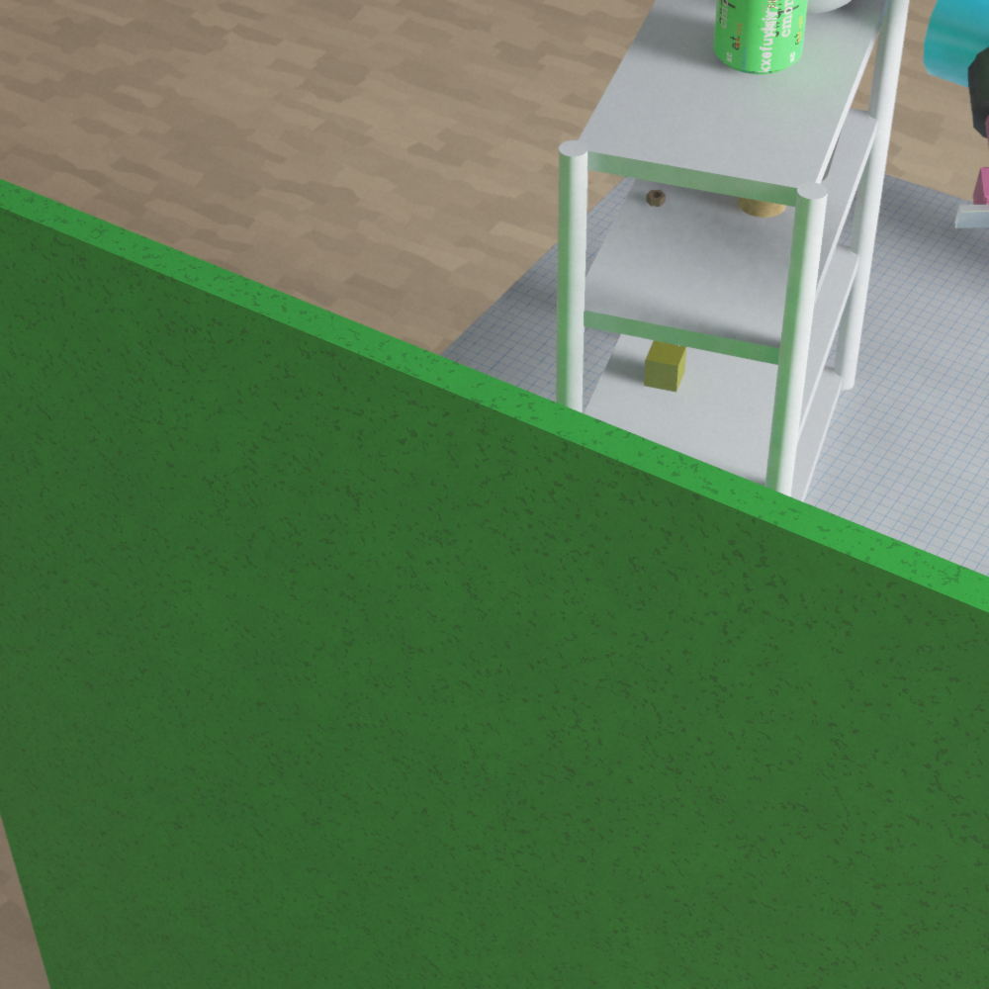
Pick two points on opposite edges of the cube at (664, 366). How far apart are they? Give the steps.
True span ≈ 3.1 cm
Edge pixels: (645, 362), (684, 370)
Span in pixels = √((684 - 645)² + (370 - 362)²) = 40 px
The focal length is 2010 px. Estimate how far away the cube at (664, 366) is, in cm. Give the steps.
Depth = focal length × true span / span in pixels = 2010 × 3.1 / 40 = 155.8 cm
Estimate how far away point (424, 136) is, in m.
3.524
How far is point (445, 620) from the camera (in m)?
1.069
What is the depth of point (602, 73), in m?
3.671
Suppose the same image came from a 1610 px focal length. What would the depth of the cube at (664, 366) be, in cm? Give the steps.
Depth = focal length × true span / span in pixels = 1610 × 3.1 / 40 = 124.8 cm
